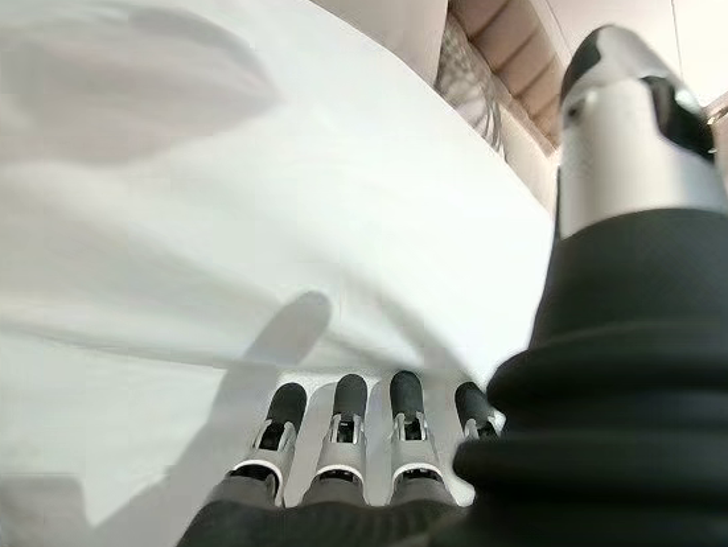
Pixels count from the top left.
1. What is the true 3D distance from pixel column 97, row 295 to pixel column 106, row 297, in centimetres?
Estimated: 0.4 cm.
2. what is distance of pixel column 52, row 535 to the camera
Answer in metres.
I'd say 0.160 m.
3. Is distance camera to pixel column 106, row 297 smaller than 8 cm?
no
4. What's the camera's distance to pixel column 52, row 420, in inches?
The depth is 6.4 in.
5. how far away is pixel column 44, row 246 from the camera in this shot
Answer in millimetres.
Roughly 170 mm.
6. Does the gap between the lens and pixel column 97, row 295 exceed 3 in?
yes
